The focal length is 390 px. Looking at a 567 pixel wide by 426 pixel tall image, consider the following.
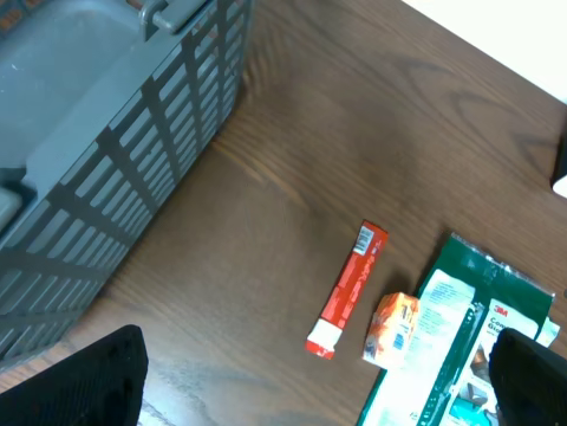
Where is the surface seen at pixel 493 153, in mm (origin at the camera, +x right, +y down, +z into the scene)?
(284, -81, 492)

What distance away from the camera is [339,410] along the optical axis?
0.396 m

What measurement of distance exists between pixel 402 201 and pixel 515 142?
0.197 metres

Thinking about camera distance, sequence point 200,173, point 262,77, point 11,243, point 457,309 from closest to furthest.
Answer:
point 11,243 → point 457,309 → point 200,173 → point 262,77

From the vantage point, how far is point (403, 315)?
1.207 feet

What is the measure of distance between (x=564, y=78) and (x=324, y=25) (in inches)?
13.56

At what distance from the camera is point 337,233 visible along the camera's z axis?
0.444 meters

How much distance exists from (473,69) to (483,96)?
44 millimetres

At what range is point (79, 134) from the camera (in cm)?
19.8

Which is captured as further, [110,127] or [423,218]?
[423,218]

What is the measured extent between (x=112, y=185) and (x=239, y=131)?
23.3 centimetres

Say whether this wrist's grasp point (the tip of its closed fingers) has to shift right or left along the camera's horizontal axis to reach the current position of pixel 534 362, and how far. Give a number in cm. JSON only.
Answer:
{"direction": "right", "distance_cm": 4.2}

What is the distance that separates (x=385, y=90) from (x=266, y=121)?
0.167 m

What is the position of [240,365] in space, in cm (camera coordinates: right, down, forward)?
(-4.3, 15.6, 40.0)

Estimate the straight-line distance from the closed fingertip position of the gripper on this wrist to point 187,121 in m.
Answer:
0.254

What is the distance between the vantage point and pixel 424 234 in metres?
0.454

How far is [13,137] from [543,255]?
0.628m

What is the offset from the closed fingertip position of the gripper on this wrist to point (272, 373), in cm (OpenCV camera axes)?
(-1.9, 13.2, 30.5)

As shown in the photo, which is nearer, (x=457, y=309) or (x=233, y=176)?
(x=457, y=309)

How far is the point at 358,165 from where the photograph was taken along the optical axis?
469mm

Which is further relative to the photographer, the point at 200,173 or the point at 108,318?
the point at 200,173

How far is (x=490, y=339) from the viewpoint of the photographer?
0.385m

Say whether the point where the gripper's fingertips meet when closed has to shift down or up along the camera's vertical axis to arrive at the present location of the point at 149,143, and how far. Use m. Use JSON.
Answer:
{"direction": "up", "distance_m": 0.080}

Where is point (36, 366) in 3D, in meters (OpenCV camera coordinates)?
(-0.234, 0.146, 0.386)

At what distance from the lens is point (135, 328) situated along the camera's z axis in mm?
95

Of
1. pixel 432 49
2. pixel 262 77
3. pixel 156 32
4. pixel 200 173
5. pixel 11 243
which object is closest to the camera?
pixel 11 243

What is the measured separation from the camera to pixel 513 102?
0.517 metres
